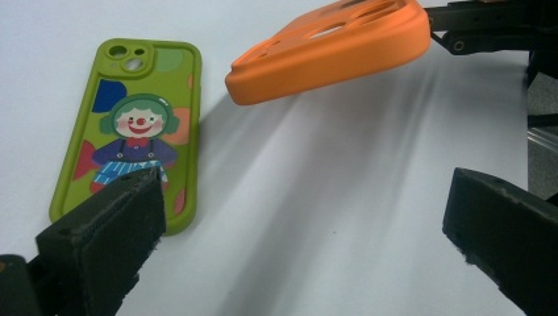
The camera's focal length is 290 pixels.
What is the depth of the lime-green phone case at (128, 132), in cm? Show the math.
Real size ≈ 7.5 cm
Endpoints: (75, 126), (197, 140)
Size in the image = √((197 − 75)² + (140 − 126)²) = 123 px
Distance from the camera = focal length × real size / size in the image = 290 × 7.5 / 123 = 17.7 cm
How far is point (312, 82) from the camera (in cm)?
12.8
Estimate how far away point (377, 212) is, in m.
0.196
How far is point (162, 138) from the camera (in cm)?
18.4
